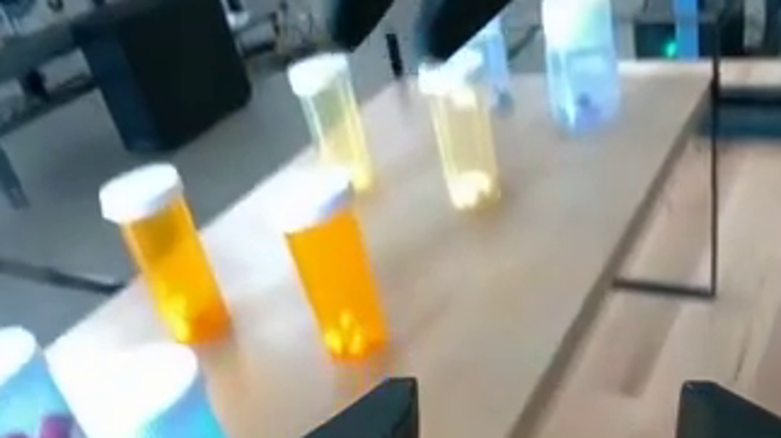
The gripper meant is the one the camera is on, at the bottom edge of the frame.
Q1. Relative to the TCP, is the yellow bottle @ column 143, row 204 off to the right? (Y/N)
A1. N

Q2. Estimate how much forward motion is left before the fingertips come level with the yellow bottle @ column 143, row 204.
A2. roughly 16.2 cm

